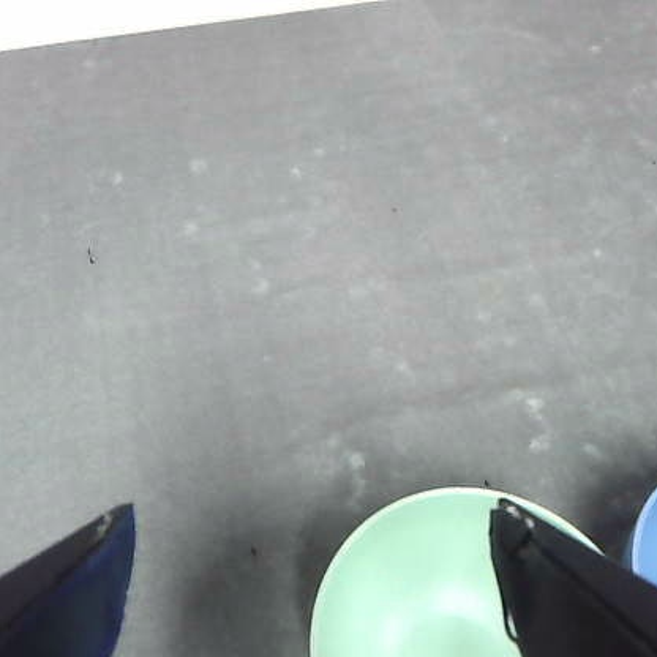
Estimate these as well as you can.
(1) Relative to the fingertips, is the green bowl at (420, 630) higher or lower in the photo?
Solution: lower
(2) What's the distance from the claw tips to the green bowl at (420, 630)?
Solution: 0.280 m
